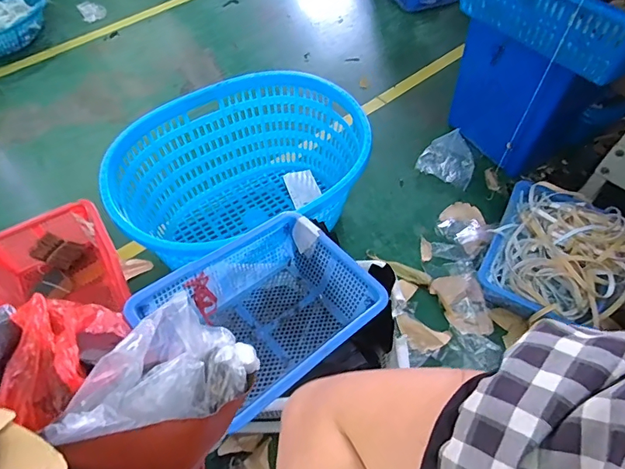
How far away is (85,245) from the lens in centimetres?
121.1

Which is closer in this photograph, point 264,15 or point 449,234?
point 449,234

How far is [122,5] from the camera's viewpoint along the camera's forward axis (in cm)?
181.2

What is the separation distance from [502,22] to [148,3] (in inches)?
56.32

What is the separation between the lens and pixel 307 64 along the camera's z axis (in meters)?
1.677

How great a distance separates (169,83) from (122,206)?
778 mm

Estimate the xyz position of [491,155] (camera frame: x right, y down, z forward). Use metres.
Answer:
(0.573, -0.252, 1.416)

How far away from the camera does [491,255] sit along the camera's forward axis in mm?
1154

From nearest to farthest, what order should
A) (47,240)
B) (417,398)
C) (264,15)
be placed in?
(417,398)
(47,240)
(264,15)

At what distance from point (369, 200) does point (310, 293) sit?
47.8 centimetres

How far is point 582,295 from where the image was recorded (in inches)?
40.14

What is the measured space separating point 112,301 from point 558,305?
1.104 meters

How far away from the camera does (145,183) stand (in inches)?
46.08

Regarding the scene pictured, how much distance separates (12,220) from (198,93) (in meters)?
0.687

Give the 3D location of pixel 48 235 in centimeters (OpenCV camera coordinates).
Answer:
(-67.3, 0.3, 117.4)

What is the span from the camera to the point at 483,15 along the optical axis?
41.96 inches

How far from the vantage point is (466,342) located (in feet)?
3.647

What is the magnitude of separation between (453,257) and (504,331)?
0.235m

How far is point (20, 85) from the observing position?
156.4 cm

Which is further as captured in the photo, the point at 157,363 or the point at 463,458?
the point at 157,363

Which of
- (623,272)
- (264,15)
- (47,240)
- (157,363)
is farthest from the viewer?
(264,15)

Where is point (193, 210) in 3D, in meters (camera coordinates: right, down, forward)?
(-0.343, -0.069, 1.315)

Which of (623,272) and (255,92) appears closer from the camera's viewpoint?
(623,272)
